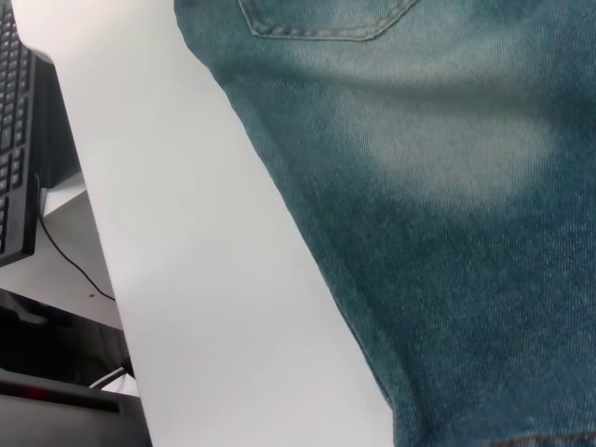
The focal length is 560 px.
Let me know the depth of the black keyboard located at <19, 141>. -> Its depth is about 0.778 m.
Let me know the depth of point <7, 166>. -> Its depth is about 0.775 m.
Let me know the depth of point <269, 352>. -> Its depth is about 0.263 m.
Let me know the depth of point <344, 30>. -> Its depth is about 0.314 m.
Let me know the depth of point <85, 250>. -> Its depth is about 0.816 m.
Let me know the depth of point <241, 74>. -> Its depth is about 0.335 m.
